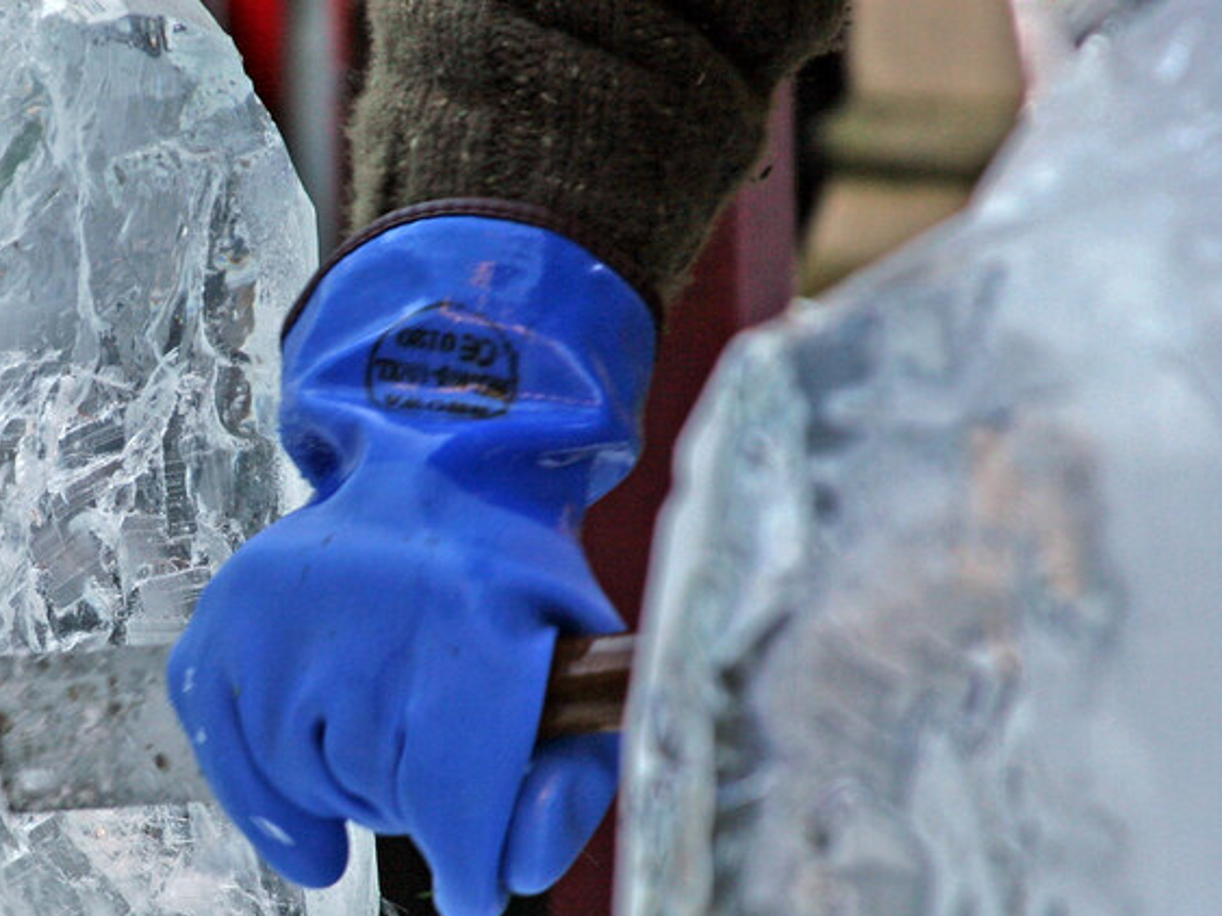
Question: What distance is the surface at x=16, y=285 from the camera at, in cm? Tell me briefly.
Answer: From where the picture was taken, the surface at x=16, y=285 is about 90.9 cm away.

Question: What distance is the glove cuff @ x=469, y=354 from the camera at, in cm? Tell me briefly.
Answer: From where the picture was taken, the glove cuff @ x=469, y=354 is about 81.2 cm away.

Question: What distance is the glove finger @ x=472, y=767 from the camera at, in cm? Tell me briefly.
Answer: From where the picture was taken, the glove finger @ x=472, y=767 is about 73.2 cm away.

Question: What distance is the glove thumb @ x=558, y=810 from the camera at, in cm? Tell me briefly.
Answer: From where the picture was taken, the glove thumb @ x=558, y=810 is about 73.1 cm away.

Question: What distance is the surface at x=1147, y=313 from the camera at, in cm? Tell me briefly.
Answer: From where the picture was taken, the surface at x=1147, y=313 is about 52.0 cm away.

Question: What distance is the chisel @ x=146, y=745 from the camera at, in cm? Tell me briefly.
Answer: From where the picture was taken, the chisel @ x=146, y=745 is about 82.4 cm away.

